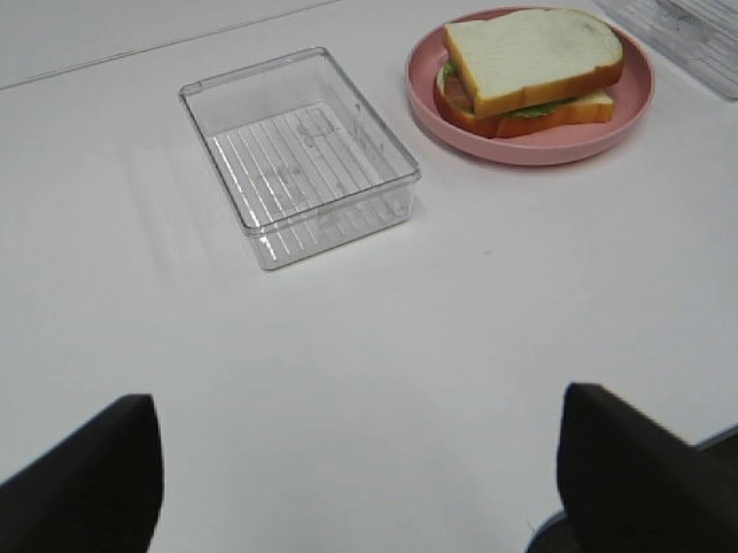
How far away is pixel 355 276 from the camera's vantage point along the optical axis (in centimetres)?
46.8

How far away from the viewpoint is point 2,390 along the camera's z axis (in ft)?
1.370

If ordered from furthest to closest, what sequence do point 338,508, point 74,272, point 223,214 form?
point 223,214 > point 74,272 > point 338,508

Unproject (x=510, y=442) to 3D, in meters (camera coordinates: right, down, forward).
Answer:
(0.081, 0.095, 0.384)

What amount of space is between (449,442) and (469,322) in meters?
0.088

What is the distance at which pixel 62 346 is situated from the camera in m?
0.438

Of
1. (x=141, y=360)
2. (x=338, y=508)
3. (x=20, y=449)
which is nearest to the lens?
(x=338, y=508)

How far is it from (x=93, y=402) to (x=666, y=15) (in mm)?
577

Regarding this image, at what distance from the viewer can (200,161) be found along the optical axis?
555 mm

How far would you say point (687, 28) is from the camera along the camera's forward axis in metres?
0.592

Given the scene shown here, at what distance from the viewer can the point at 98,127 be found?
590mm

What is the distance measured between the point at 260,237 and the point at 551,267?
8.03 inches

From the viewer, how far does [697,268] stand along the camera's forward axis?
0.463m

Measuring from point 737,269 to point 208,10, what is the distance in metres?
0.576

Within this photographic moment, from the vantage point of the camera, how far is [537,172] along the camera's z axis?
20.96 inches

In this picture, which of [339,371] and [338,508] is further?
[339,371]

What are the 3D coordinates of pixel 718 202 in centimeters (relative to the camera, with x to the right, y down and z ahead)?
(26.1, -5.5, 50.3)

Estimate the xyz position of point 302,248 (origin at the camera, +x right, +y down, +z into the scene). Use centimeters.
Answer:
(-4.8, -2.0, 47.4)

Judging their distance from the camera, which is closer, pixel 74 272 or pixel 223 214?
pixel 74 272

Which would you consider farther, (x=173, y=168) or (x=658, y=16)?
(x=658, y=16)

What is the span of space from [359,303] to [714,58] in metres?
0.389

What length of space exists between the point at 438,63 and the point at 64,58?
37.7 cm

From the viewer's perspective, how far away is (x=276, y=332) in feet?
1.440
